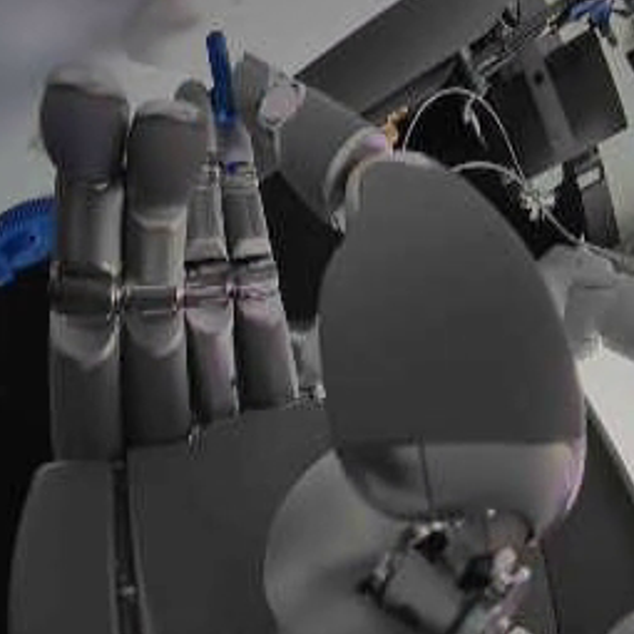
the spot at 401,58 vs the spot at 36,16, which is further away
Tell me briefly. Answer: The spot at 401,58 is the more distant one.
Which of the two, the spot at 538,120 or the spot at 257,41, is further from the camera? Tell me briefly. Answer: The spot at 538,120.
Work out which of the spot at 580,312 and the spot at 346,38 is closer to the camera. Tell me briefly. Answer: The spot at 346,38 is closer.
Estimate the real-world distance between the spot at 580,312 and the spot at 401,58. (Unit: m) Tell me briefly. Answer: Around 0.354 m.
How far is the spot at 588,297 from where the picture was taken? (Unit: m) Tell me briefly. Answer: Its depth is about 0.353 m.
How far off is the spot at 257,41 from the spot at 346,38? (Unit: m) Tell me briefly. Answer: About 0.110 m apart.
Length of the straight line joining the spot at 36,16 and the spot at 588,297? (Unit: m) Tell me briefly. Answer: It comes to 0.525 m.
